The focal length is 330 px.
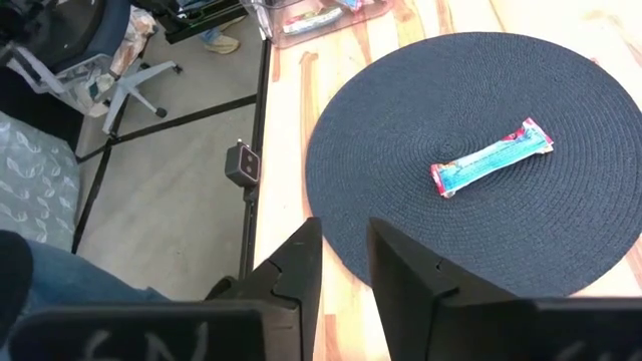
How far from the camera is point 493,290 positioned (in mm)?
62

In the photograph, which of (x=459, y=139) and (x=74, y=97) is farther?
(x=74, y=97)

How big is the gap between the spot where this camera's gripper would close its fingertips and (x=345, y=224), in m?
0.30

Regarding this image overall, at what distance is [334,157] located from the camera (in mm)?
453

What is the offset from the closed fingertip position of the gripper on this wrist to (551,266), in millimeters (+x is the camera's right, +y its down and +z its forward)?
(209, 65, 197)

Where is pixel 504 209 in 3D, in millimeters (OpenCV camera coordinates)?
(196, 33, 345)

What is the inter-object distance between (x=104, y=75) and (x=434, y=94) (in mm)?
2412

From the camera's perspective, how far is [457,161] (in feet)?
1.20

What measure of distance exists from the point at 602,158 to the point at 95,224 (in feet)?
7.23

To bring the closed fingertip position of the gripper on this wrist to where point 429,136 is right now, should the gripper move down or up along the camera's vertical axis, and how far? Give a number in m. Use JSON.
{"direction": "up", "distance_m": 0.071}

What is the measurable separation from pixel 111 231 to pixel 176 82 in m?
1.06

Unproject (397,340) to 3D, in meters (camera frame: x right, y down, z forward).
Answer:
(0.020, 0.042, 0.083)

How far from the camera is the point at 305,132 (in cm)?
49.7

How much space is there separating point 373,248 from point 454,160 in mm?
312

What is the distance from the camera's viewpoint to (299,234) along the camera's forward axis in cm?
9.1

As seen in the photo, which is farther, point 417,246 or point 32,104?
point 32,104

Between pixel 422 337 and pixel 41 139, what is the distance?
2.52 m

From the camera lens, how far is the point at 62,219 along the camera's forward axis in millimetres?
1825

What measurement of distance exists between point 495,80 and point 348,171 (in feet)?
0.73

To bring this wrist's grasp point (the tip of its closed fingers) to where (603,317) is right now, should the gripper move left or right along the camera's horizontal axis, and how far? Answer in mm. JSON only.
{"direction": "right", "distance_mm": 20}

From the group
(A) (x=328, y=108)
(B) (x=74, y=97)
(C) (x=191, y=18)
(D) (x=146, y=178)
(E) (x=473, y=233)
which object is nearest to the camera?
(E) (x=473, y=233)

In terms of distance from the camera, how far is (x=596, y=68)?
14.87 inches

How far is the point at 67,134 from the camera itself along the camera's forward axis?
7.255 feet

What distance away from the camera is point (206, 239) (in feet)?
4.98

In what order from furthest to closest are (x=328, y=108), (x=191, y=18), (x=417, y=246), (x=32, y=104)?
(x=32, y=104) → (x=191, y=18) → (x=328, y=108) → (x=417, y=246)

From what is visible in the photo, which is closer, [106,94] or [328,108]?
[328,108]

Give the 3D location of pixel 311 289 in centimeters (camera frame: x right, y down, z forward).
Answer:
(-0.2, 2.4, 7.1)
